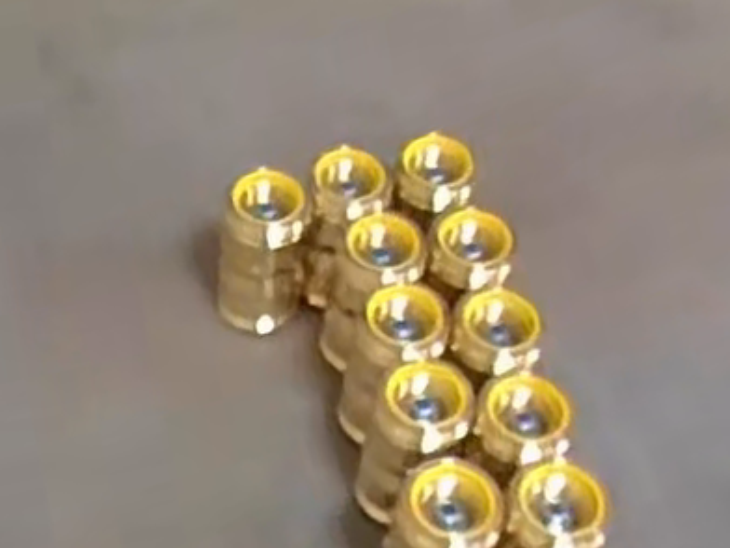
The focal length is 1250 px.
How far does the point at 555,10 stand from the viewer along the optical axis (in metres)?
0.59

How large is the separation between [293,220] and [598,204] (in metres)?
0.14

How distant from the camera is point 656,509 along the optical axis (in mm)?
444

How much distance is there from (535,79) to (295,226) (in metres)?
0.16

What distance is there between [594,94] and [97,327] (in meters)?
0.24

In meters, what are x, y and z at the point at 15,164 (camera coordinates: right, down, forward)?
(-0.145, -0.045, 0.511)

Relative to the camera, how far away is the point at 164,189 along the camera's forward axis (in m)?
0.52

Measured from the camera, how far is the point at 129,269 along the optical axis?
0.49 meters

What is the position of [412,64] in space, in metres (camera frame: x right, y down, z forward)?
(0.019, -0.090, 0.555)

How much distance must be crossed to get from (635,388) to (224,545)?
162mm

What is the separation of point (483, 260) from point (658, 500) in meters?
0.10

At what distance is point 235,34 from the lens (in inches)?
22.57

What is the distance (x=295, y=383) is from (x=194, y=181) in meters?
0.10

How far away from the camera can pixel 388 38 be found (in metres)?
0.56

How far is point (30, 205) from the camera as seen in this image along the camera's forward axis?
0.50 m

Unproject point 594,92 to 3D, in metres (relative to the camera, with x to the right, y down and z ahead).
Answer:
(0.097, -0.078, 0.564)

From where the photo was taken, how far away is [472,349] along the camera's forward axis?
1.383 ft

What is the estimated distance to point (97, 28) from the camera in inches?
22.18
